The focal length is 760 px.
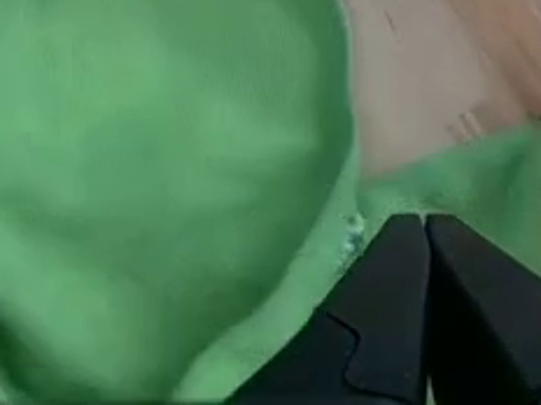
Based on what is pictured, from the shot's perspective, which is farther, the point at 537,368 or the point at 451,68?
the point at 451,68

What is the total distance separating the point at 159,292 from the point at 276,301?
0.043 metres

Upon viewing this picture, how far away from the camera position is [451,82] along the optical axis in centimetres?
28.7

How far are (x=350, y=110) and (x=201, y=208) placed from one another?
65 mm

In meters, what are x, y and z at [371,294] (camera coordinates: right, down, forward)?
(0.011, 0.009, 0.079)

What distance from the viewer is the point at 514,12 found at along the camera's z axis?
287 millimetres

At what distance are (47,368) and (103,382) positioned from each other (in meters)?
0.018

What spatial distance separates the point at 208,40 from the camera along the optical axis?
11.84 inches

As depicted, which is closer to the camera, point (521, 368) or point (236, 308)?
point (521, 368)

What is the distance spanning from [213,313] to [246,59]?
98mm

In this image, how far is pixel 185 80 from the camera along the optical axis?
0.295 m

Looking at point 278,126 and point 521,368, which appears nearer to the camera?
point 521,368

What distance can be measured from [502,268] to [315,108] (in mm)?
208

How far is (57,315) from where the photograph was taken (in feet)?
0.858

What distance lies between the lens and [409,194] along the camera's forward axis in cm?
27.6

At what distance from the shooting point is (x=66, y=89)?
0.901 feet

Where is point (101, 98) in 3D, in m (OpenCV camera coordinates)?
(-0.060, -0.038, 0.281)

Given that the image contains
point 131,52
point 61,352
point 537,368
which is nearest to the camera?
point 537,368

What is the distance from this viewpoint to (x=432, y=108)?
0.940 ft

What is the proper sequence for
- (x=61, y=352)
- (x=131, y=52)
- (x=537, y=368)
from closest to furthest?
(x=537, y=368) < (x=61, y=352) < (x=131, y=52)

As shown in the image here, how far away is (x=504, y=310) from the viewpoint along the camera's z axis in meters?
0.075

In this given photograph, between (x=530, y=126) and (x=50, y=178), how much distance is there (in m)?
0.171

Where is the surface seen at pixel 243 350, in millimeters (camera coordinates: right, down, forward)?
(-7, 45, 244)
